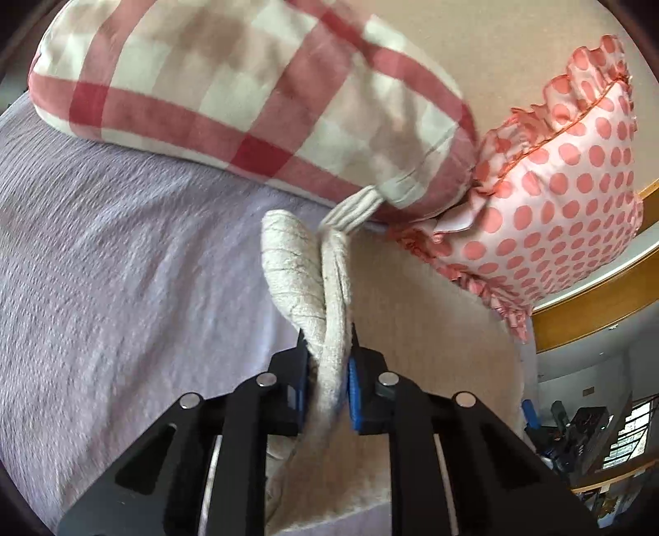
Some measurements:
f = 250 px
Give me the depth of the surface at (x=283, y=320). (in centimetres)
16.5 centimetres
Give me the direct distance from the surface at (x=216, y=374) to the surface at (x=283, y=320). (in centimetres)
5.8 centimetres
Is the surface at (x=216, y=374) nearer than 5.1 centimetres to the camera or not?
No
